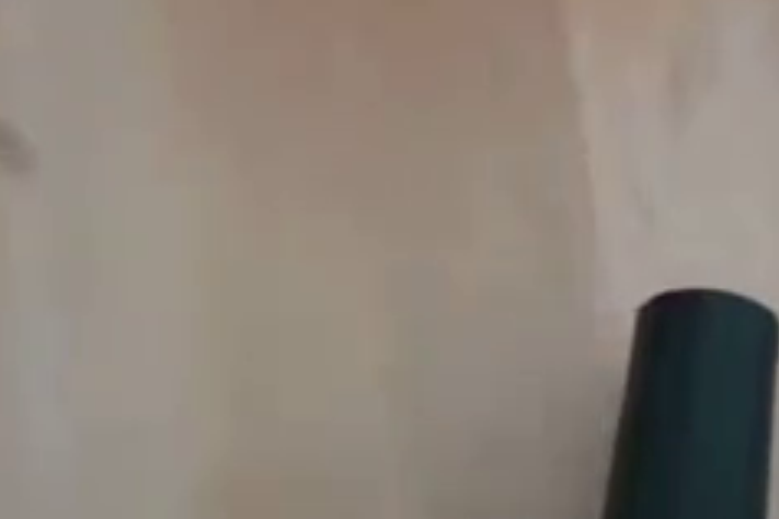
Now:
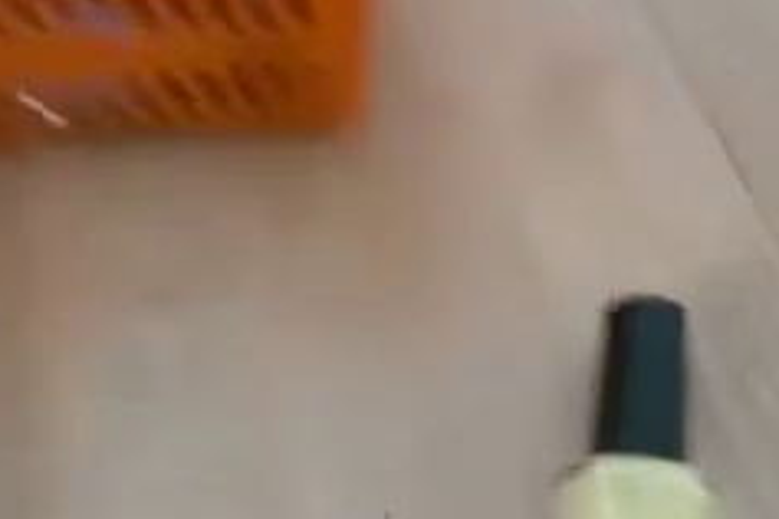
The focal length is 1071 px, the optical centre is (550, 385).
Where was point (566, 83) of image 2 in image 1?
out of view
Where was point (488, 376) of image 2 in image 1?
out of view
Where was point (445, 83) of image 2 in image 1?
out of view
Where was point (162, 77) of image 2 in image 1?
out of view
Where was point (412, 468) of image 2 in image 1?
out of view
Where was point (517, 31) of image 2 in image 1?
out of view
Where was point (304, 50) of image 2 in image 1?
out of view
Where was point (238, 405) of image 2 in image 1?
out of view
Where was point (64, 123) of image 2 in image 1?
out of view
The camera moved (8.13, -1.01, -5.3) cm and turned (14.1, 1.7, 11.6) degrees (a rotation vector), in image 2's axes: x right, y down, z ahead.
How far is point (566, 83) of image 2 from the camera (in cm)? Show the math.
Match in image 1: out of view, so can't triangulate
Depth by eye ≈ 24.2 cm
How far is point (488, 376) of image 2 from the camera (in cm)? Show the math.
Match in image 1: out of view, so can't triangulate
Depth by eye ≈ 19.7 cm
